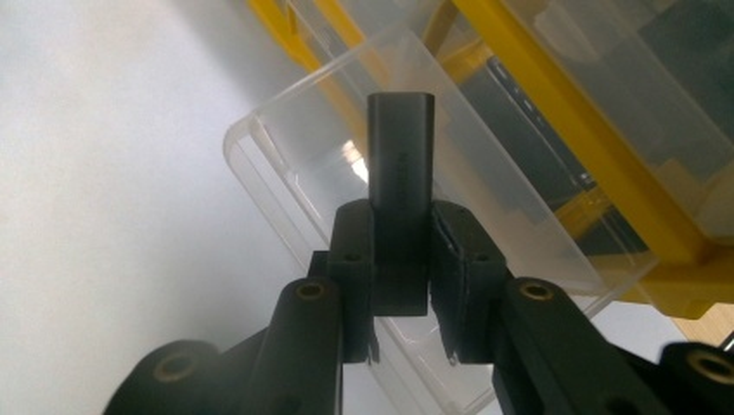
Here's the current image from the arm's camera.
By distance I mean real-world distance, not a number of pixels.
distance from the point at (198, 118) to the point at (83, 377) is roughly 0.220 meters
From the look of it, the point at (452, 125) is 0.144 meters from the camera.
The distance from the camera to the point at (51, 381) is 0.280 meters.
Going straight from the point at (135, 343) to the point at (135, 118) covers 0.183 meters.
